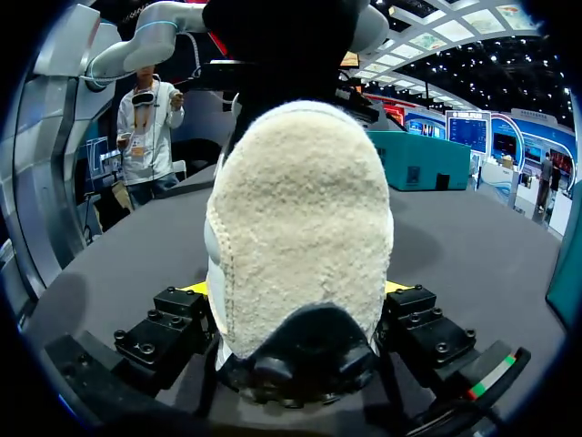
(1) Is it pixel (455,274) or pixel (241,334) that's closer to the camera?
Solution: Going with pixel (241,334).
(2) Taking 1.4 inches as the threshold, is pixel (419,309) beyond it from the camera? Yes or no?
Solution: yes
(3) Which lies at a shorter distance from the camera: pixel (302,142) or pixel (455,254)?
Solution: That would be pixel (302,142).
(4) i need the depth for pixel (193,280)
Solution: About 6.1 inches from the camera.
